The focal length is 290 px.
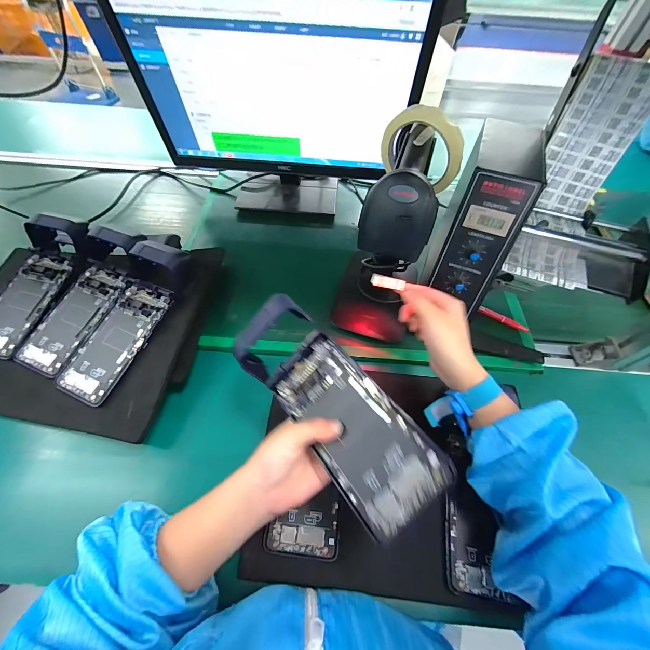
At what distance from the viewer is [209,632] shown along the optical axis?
21.3cm

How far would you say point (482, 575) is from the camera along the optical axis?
0.299 meters

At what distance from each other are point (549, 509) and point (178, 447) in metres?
0.410

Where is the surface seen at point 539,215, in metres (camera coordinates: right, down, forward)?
(0.278, -0.142, 0.380)

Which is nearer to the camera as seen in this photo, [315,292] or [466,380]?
[466,380]

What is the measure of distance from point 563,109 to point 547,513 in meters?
0.421

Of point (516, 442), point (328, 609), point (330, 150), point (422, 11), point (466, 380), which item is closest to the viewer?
point (328, 609)

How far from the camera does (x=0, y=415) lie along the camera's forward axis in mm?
395

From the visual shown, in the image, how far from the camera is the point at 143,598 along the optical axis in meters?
0.222

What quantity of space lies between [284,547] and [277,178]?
2.168ft

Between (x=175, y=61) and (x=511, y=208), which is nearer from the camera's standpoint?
(x=511, y=208)

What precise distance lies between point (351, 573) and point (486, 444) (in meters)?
0.206

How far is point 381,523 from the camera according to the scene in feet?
0.685

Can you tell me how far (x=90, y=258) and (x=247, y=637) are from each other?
0.496 meters

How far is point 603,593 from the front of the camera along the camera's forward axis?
213 mm

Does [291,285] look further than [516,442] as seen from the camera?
Yes

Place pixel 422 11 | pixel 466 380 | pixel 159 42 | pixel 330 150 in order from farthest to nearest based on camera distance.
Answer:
1. pixel 330 150
2. pixel 159 42
3. pixel 422 11
4. pixel 466 380

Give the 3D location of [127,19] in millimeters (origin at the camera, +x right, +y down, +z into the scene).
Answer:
(-264, -408, 391)

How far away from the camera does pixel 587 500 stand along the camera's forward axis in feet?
0.790

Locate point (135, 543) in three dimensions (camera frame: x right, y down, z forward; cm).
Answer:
(-15.4, 17.7, 23.7)

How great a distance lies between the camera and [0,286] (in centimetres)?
44.1

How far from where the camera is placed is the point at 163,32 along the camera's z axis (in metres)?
0.402

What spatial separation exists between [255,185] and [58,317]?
44.1 cm
